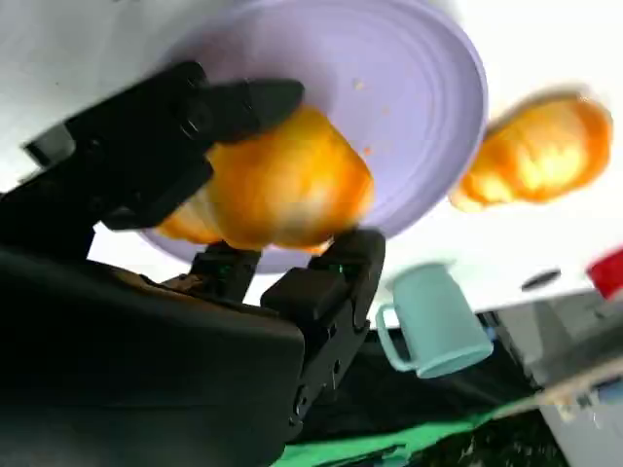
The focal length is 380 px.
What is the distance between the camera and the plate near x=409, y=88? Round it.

0.20 m

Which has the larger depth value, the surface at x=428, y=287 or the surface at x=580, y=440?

The surface at x=580, y=440

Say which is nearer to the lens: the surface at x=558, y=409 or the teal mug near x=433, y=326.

The teal mug near x=433, y=326

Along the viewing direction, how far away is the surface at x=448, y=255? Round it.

0.39 m

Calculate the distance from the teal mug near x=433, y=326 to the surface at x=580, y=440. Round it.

2.36 m

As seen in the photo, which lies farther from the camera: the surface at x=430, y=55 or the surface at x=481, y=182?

The surface at x=481, y=182

